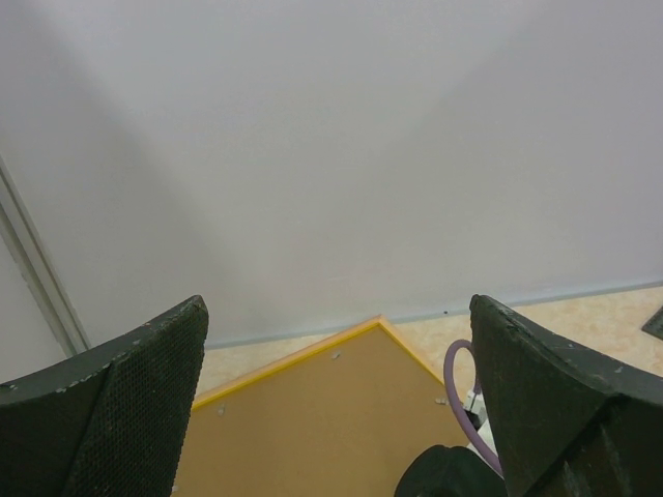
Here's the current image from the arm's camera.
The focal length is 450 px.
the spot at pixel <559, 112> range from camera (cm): 66.1
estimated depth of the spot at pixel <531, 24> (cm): 59.3
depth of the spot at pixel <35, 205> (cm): 63.6
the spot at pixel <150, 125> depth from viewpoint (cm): 60.2
